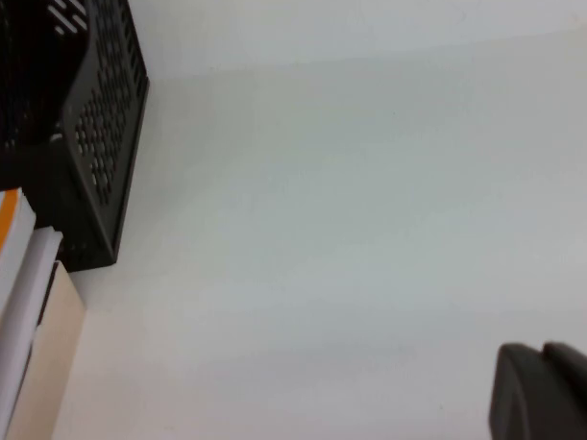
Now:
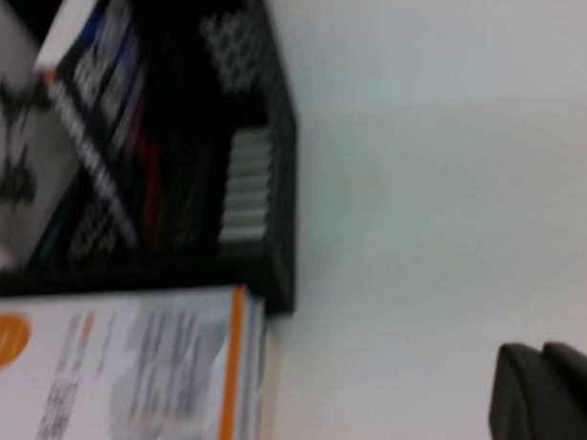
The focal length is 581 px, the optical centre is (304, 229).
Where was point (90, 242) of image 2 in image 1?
out of view
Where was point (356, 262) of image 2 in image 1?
[201, 204]
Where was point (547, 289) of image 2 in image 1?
[422, 212]
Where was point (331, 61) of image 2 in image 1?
[178, 11]
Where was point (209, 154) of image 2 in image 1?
[29, 111]
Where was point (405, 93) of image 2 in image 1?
[265, 57]
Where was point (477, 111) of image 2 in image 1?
[342, 74]
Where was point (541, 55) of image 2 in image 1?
[401, 14]
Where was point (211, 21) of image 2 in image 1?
out of view
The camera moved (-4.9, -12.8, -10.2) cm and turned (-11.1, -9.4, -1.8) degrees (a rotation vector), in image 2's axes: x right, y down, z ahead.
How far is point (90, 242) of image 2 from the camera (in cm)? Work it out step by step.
Same point in image 1: out of view, so can't triangulate
Depth ≈ 49.6 cm
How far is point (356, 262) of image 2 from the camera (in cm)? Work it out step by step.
Same point in image 1: (201, 204)
Lens distortion: small
With the camera's turn undone = (201, 204) rotated by (11.1, 9.4, 1.8) degrees = (299, 88)
Parallax in y = 88 − 262 = -174 px
Pixels from centre = 88 − 229 = -141 px
Depth = (focal length × move down − pixels from centre × move ahead) ÷ parallax = (581 × (-12.8) − (-141) × (-10.2)) ÷ (-174) = (-7436.8 − 1438.2) ÷ (-174) = -8875 ÷ (-174) = 51.0 cm
